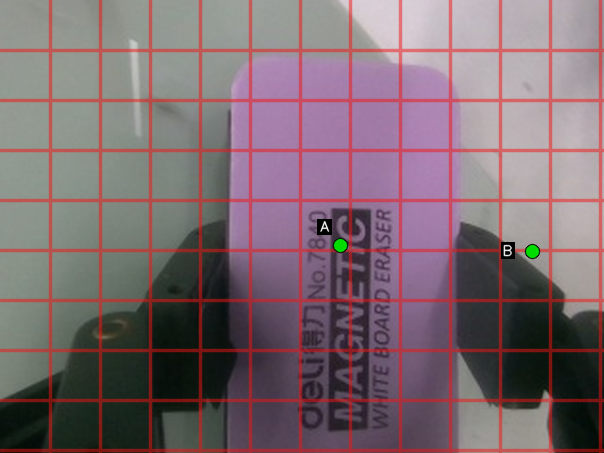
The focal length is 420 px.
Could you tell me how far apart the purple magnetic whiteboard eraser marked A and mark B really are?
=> The Euclidean distance from the purple magnetic whiteboard eraser marked A to mark B measures 17.1 cm.
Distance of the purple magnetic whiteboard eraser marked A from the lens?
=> The camera is separated from the purple magnetic whiteboard eraser marked A by 8.1 cm.
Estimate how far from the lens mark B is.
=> The distance from the camera to mark B is 21.2 cm.
